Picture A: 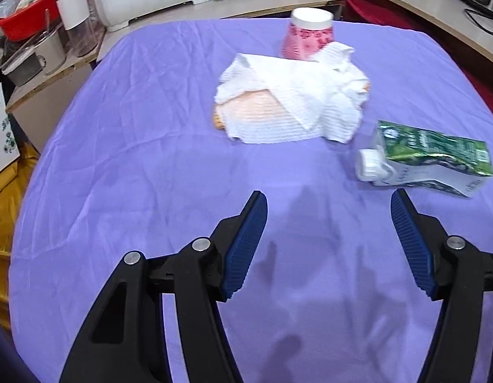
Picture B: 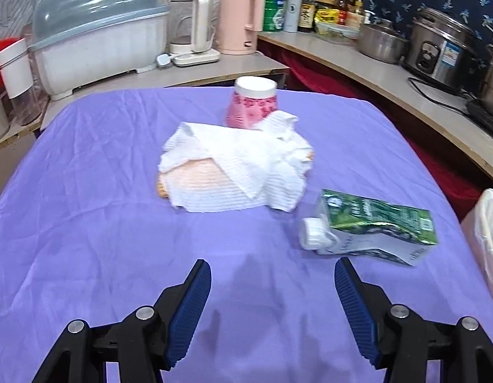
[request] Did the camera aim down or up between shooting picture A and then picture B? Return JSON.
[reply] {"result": "up"}
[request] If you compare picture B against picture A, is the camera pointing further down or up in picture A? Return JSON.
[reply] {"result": "down"}
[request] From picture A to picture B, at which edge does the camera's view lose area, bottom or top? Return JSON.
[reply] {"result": "bottom"}
